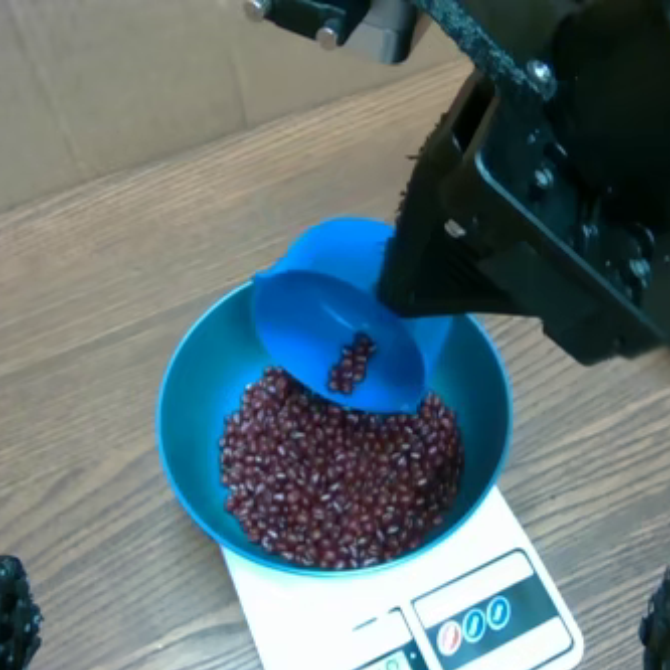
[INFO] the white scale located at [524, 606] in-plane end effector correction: Right: 8.9cm; down: 19.0cm
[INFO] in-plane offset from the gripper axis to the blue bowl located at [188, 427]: Left: 8.4cm; down: 10.3cm
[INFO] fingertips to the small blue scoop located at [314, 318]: 21.3cm
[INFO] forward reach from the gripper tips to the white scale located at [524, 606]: 17.8cm
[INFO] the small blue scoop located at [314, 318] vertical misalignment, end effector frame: Down: 4.1cm
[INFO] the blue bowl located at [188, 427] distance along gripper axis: 21.3cm
